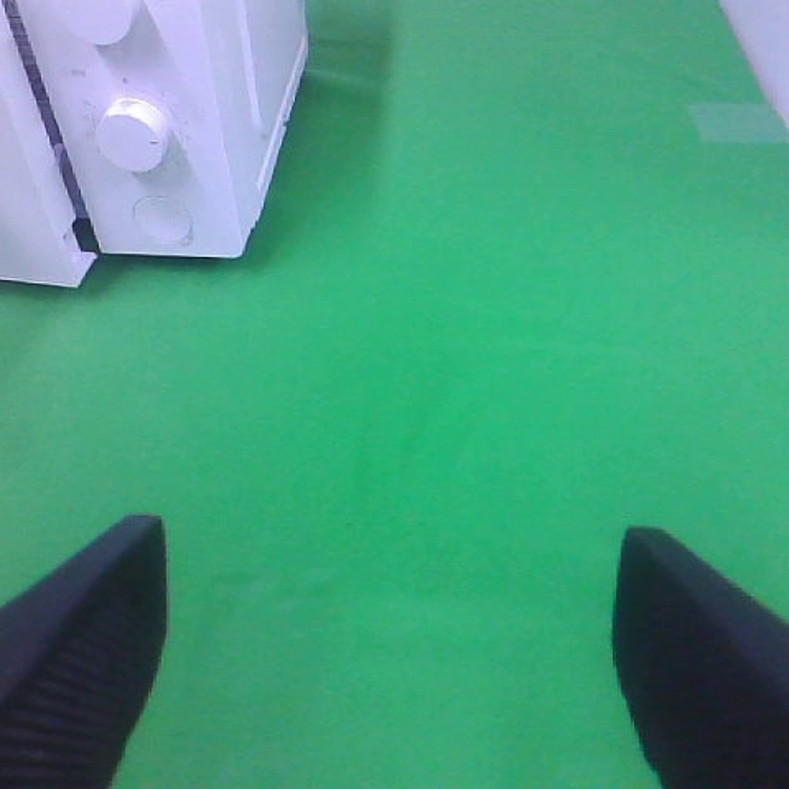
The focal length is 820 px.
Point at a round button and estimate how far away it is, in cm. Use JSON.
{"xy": [132, 134], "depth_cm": 43.9}
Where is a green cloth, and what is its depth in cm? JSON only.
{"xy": [524, 320], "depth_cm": 50.6}
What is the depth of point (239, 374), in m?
0.477
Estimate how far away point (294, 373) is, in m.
0.477
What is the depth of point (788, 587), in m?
0.385
